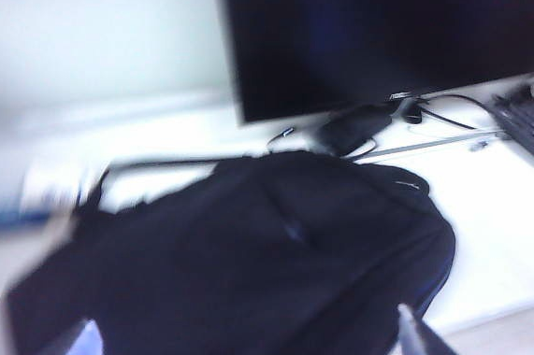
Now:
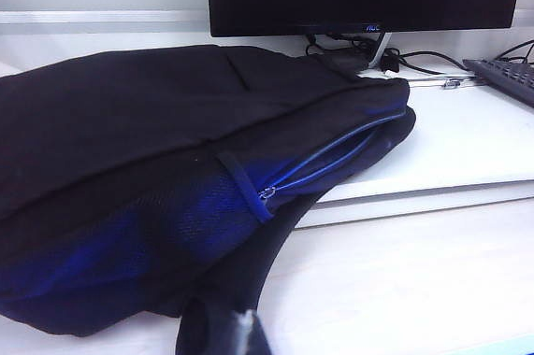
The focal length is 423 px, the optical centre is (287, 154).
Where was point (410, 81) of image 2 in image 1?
[437, 144]
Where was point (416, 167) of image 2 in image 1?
[460, 299]
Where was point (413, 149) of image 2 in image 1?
[454, 267]
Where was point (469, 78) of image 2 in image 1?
[494, 133]
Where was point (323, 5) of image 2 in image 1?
[347, 84]
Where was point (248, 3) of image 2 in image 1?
[273, 94]
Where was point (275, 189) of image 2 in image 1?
out of view
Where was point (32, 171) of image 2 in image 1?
out of view
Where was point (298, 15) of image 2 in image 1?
[323, 97]
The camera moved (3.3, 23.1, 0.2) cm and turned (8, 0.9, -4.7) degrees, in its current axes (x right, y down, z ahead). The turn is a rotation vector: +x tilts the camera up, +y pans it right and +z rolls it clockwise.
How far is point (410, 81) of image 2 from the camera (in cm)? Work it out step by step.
Match in image 1: (437, 144)
Lens distortion: small
With the camera's turn undone = (437, 144) rotated by (-8, -0.9, 4.7) degrees = (429, 215)
Parallax in y = 215 - 81 = 134 px
Pixels from centre = 215 - 154 = 61 px
Depth = (focal length * move down - pixels from centre * move ahead) / parallax = (423 * 23.1 - 61 * 0.2) / 134 = (9771.3 - 12.2) / 134 = 9759.1 / 134 = 72.8 cm
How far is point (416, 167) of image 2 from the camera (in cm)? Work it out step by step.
Match in image 1: (460, 299)
Lens distortion: small
With the camera's turn undone = (460, 299) rotated by (-8, -0.9, 4.7) degrees = (447, 382)
Parallax in y = 382 - 167 = 215 px
Pixels from centre = 382 - 154 = 228 px
Depth = (focal length * move down - pixels from centre * move ahead) / parallax = (423 * 23.1 - 228 * 0.2) / 215 = (9771.3 - 45.6) / 215 = 9725.7 / 215 = 45.2 cm
